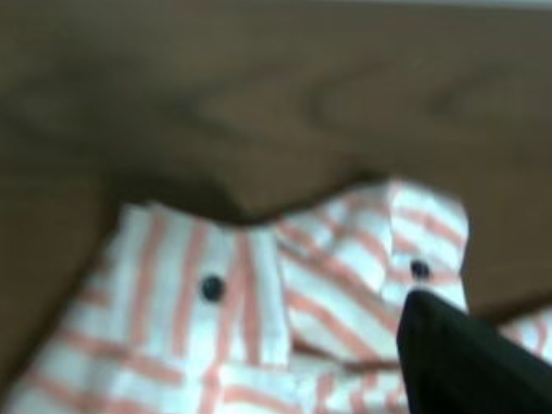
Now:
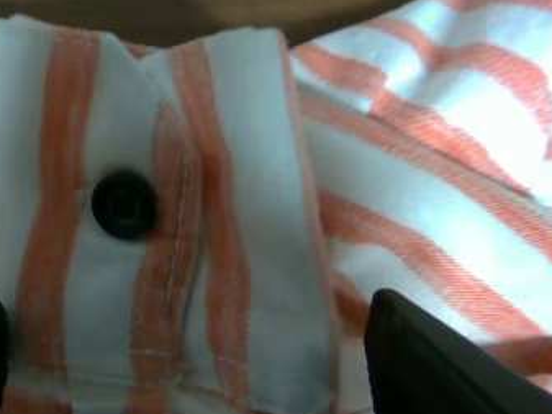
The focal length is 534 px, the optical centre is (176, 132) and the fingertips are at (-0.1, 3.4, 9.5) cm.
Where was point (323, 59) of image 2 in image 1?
[288, 229]
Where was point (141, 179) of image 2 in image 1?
[221, 279]
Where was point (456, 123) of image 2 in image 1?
[345, 263]
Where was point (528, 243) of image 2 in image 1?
[372, 317]
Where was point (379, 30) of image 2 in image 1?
[312, 216]
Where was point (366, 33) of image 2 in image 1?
[306, 217]
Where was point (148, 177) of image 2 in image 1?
[224, 279]
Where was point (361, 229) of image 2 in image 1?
[302, 306]
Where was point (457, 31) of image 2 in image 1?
[347, 220]
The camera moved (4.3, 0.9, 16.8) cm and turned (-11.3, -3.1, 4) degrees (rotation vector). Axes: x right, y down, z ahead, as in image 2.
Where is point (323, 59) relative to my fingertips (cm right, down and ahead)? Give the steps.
Same point in image 1: (288, 229)
Lens distortion: small
With the camera's turn undone = (288, 229) rotated by (11.3, 3.1, -4) degrees = (320, 114)
Disparity in y = 114 − 59 = 55 px
Pixels from centre = 114 − 132 = -18 px
Depth = (focal length × move down − pixels from centre × move ahead) / disparity = (534 × 0.9 − (-18) × 16.8) / 55 = (480.6 − (-302.4)) / 55 = 783 / 55 = 14.2 cm
Right of the camera = (x − centre x) × depth / focal length = (323 − 176) × 14.2 / 534 = 3.9 cm
Down from the camera = (y − centre y) × depth / focal length = (59 − 132) × 14.2 / 534 = -1.9 cm
Offset = (right, down, depth) − fingertips = (3.9, -1.9, 14.2) − (-0.1, 3.4, 9.5) = (4.0, -5.3, 4.7) cm
Between the fingers? no
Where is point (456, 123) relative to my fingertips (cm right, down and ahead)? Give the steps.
Same point in image 1: (345, 263)
Lens distortion: small
With the camera's turn undone = (345, 263) rotated by (11.3, 3.1, -4) degrees = (378, 144)
Disparity in x = 378 − 456 = -78 px
Pixels from centre = 378 − 176 = 202 px
Depth = (focal length × move right − pixels from centre × move ahead) / disparity = (534 × 4.3 − 202 × 16.8) / (-78) = (2296.2 − 3393.6) / (-78) = -1097.4 / (-78) = 14.1 cm
Right of the camera = (x − centre x) × depth / focal length = (456 − 176) × 14.1 / 534 = 7.4 cm
Down from the camera = (y − centre y) × depth / focal length = (123 − 132) × 14.1 / 534 = -0.2 cm
Offset = (right, down, depth) − fingertips = (7.4, -0.2, 14.1) − (-0.1, 3.4, 9.5) = (7.5, -3.6, 4.6) cm
Between the fingers? no
